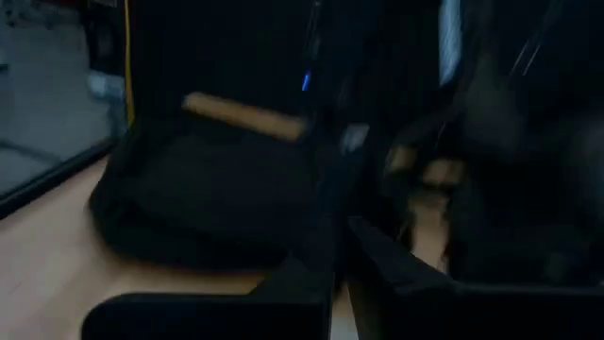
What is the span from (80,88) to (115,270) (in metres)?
3.016

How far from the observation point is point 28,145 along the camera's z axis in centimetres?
186.9

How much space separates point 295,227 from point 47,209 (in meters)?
0.326

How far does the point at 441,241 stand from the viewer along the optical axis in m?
0.532

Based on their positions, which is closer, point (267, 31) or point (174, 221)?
point (174, 221)

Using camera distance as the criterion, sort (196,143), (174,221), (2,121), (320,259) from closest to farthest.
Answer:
1. (320,259)
2. (174,221)
3. (196,143)
4. (2,121)

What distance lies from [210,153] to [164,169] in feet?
0.271

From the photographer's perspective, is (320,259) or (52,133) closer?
(320,259)

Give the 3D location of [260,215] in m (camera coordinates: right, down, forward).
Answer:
(-0.057, 0.054, 0.389)

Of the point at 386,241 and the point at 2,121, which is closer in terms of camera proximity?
the point at 386,241

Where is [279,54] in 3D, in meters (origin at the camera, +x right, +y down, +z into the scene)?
(-0.086, -0.417, 1.070)

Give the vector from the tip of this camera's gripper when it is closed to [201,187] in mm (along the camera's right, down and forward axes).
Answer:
(-146, 0, 293)

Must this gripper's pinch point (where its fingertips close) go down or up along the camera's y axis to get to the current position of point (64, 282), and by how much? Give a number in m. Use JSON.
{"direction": "down", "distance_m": 0.097}

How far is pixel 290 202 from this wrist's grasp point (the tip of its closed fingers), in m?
0.320

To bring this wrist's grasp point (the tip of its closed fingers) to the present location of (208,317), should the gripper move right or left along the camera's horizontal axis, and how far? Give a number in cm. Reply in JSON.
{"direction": "left", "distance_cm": 2.1}

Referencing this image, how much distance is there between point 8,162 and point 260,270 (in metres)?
2.100

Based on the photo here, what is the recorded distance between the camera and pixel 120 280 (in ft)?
1.108

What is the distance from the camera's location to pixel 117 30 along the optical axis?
7.697 feet

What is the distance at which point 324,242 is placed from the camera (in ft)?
0.274

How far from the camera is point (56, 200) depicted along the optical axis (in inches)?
16.16

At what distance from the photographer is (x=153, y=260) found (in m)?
0.348

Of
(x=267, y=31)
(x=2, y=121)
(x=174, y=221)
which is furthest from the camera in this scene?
(x=2, y=121)

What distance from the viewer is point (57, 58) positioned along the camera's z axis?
3.063 meters

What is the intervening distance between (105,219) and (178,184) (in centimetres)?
9.0

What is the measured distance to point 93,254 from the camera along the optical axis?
357 mm

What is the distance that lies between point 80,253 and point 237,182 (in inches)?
7.93

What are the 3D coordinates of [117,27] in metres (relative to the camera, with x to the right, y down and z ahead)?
(-1.445, -1.122, 2.337)
